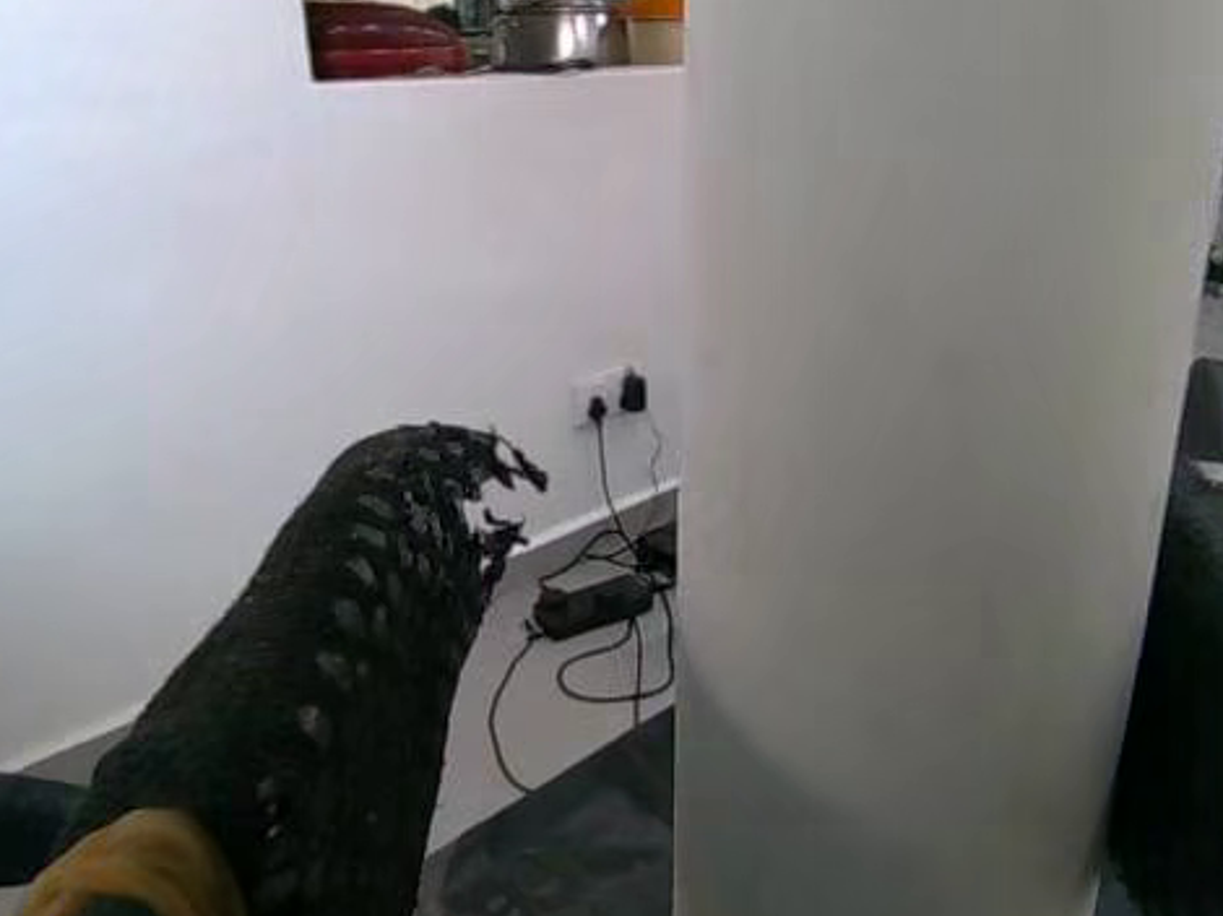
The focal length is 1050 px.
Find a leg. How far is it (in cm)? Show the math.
Position in the image: (958, 451)
Opposite edges: (685, 446), (1171, 452)
Apparent span = √((1171 − 685)² + (452 − 446)²) = 486 px
Real span ≈ 3.1 cm
Depth = focal length × real span ÷ apparent span = 1050 × 3.1 ÷ 486 = 6.7 cm
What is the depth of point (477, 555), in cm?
8.8
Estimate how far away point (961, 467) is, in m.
0.062
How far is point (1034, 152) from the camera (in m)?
0.057
